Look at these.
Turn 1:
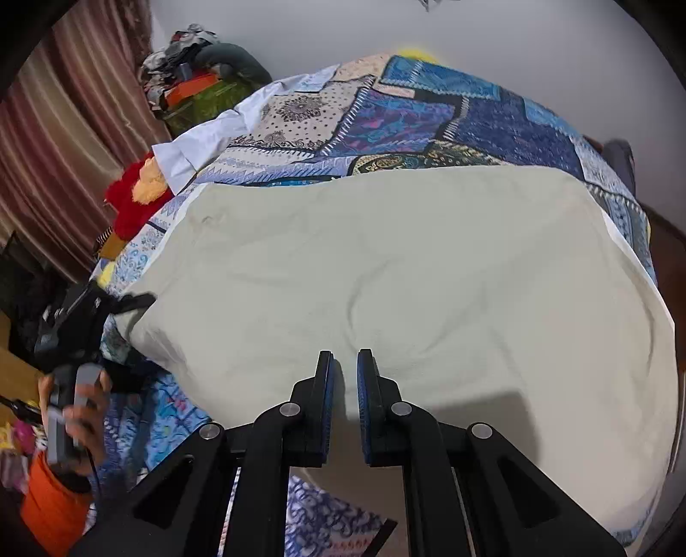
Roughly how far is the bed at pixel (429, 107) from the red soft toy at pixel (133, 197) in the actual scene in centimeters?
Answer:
64.7
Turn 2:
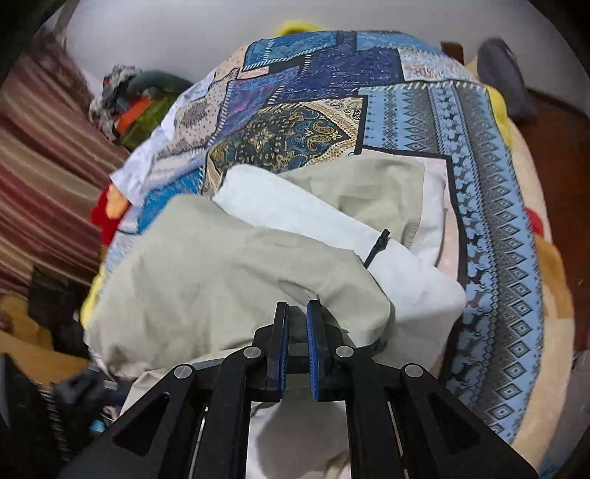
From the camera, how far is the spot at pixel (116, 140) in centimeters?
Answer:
115.3
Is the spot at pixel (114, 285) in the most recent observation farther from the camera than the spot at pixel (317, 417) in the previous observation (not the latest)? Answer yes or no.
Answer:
yes
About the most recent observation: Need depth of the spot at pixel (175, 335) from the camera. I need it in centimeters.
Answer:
13.0
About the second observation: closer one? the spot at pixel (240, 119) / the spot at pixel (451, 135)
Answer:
spot at pixel (451, 135)
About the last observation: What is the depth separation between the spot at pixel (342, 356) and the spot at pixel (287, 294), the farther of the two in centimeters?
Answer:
4.8
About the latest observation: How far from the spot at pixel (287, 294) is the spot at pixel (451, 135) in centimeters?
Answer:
22.8
